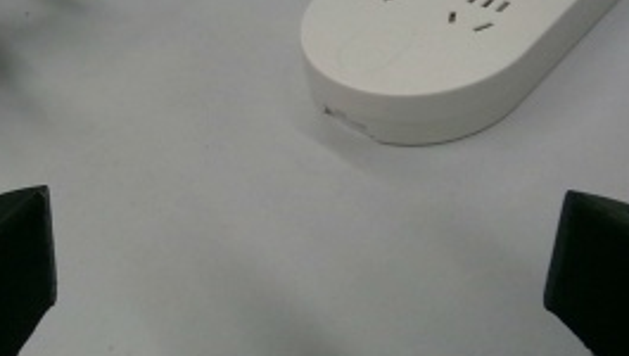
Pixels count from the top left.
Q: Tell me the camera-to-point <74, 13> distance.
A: Somewhere near 346 mm.
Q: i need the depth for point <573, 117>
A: About 215 mm.
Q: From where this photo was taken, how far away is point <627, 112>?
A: Point <627, 112> sits about 212 mm away.
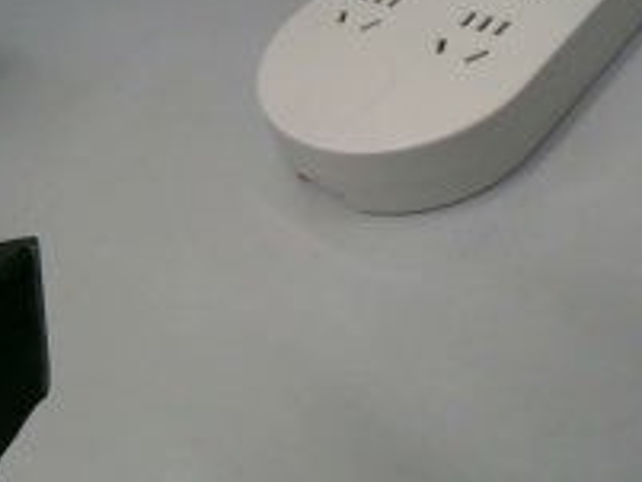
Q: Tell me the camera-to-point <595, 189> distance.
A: Somewhere near 206 mm.
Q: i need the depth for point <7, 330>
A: About 83 mm.
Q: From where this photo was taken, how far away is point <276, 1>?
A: Point <276, 1> sits about 324 mm away.
